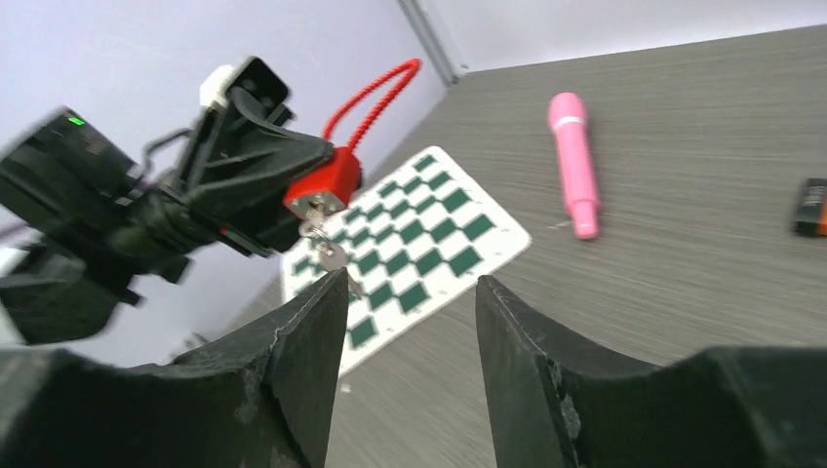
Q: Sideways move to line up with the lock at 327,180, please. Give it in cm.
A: My estimate is 3.9 centimetres to the left.
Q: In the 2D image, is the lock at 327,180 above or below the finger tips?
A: In the 2D image, the lock at 327,180 is above the finger tips.
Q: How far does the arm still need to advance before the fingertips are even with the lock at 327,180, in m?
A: That'd be 0.066 metres.
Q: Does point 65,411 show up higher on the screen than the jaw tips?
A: No.
